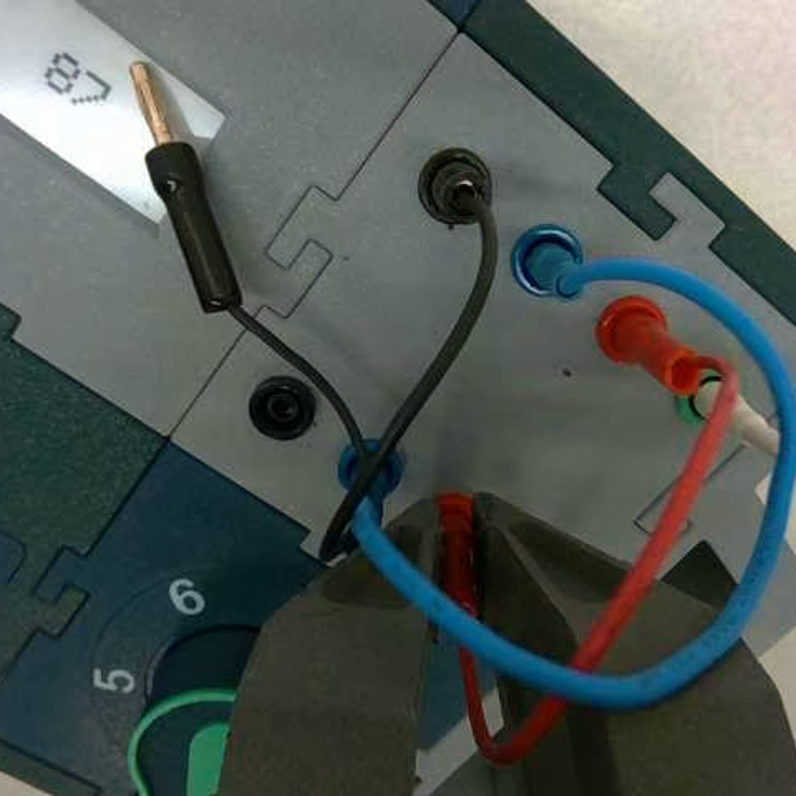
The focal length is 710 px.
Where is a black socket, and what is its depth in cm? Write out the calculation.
Position in the image: (281, 402)
Endpoints: (249, 408), (314, 408)
Span in the image = 314 - 249 = 65 px
True span ≈ 1.3 cm
Distance = focal length * true span / span in the image = 710 * 1.3 / 65 = 14.2 cm
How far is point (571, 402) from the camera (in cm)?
15.0
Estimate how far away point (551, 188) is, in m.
0.13
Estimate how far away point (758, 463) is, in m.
0.16
